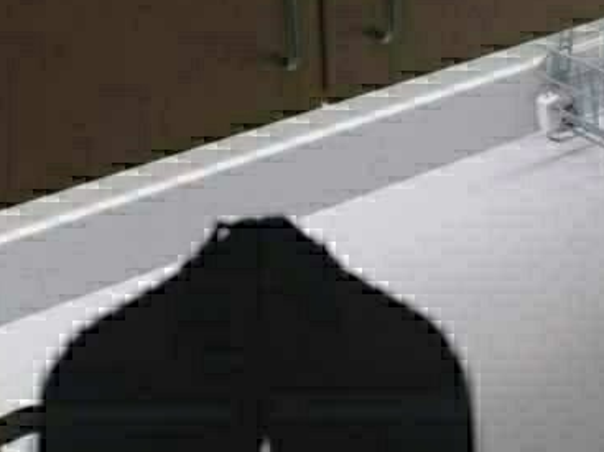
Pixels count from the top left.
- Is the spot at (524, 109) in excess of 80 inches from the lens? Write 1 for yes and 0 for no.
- 0
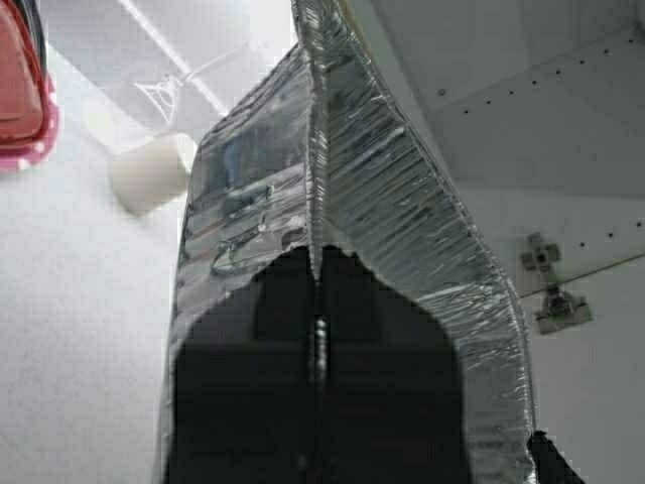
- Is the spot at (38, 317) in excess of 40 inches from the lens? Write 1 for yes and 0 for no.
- 0
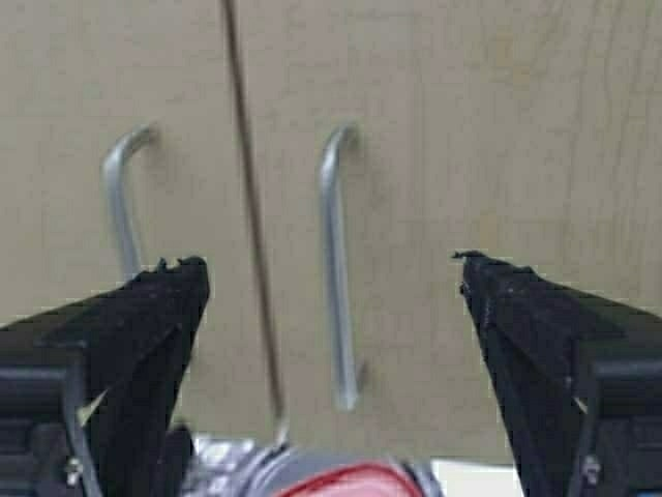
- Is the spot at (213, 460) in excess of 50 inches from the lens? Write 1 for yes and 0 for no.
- 0
